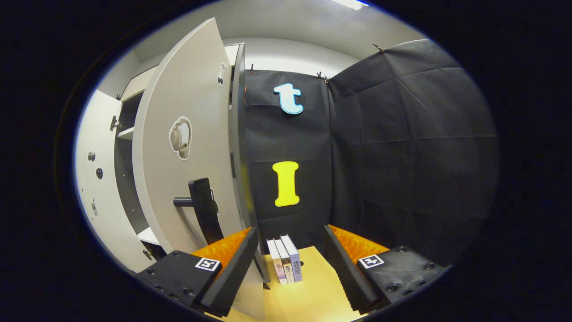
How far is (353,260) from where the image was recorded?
0.068m

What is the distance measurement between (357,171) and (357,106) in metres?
0.468

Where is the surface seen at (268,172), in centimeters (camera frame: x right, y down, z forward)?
(-10.3, 4.9, 79.2)

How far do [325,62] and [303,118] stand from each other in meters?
0.900

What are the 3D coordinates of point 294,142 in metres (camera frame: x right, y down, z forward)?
(0.049, -0.153, 0.874)

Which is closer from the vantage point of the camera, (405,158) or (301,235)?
(405,158)

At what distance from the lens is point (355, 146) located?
0.809 m

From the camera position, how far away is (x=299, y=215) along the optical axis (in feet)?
2.894

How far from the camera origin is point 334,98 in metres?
0.952

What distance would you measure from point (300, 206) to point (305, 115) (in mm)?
694

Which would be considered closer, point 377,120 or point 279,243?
point 279,243

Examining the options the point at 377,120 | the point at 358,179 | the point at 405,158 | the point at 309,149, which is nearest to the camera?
the point at 405,158

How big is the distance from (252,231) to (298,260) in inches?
17.07

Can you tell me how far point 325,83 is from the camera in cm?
102.0

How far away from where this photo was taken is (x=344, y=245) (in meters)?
0.091

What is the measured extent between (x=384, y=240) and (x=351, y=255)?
82.3 centimetres

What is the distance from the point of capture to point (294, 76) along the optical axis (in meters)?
0.931

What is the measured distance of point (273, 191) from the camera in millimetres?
804

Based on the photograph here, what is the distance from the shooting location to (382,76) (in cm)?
52.9

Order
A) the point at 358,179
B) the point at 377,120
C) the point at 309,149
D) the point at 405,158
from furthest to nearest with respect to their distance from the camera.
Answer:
the point at 309,149 > the point at 358,179 > the point at 377,120 > the point at 405,158

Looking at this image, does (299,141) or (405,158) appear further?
(299,141)

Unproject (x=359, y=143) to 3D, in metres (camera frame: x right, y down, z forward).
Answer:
(0.441, -0.145, 0.772)

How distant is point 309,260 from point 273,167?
0.651 meters
